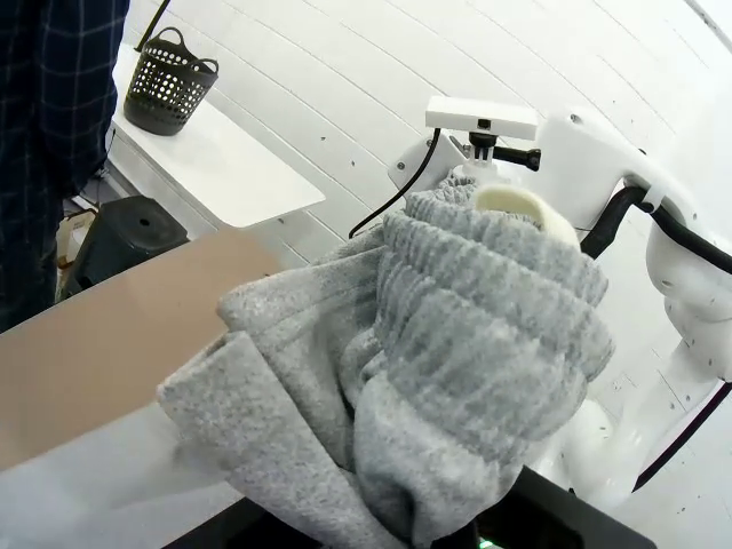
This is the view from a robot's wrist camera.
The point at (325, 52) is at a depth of 4.9 ft.
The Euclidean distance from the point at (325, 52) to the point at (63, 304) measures 4.8 ft.
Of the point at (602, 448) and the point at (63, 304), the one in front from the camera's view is the point at (63, 304).
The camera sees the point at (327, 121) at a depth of 5.2 ft.
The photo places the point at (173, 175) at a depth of 2.8 ft.
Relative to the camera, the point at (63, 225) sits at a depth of 4.3 ft.
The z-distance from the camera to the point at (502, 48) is 4.6 ft.
